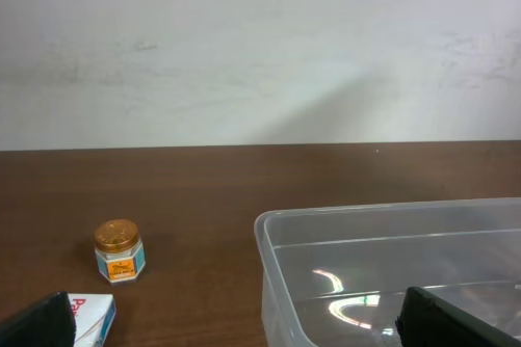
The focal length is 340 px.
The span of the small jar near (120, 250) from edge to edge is 4.2 cm.
